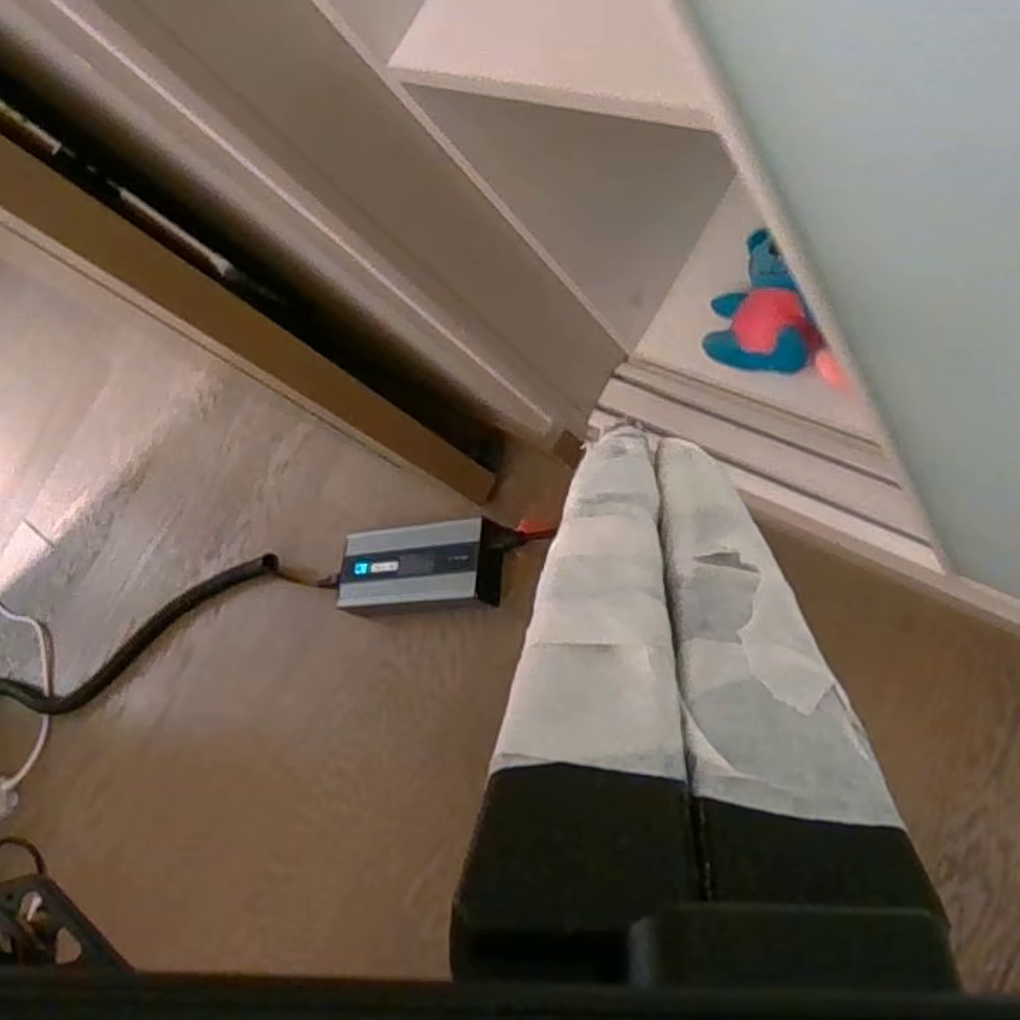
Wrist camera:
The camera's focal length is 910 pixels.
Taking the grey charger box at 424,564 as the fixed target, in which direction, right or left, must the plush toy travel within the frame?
Left.

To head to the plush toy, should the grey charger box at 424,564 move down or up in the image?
Up.

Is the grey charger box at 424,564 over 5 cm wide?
Yep.

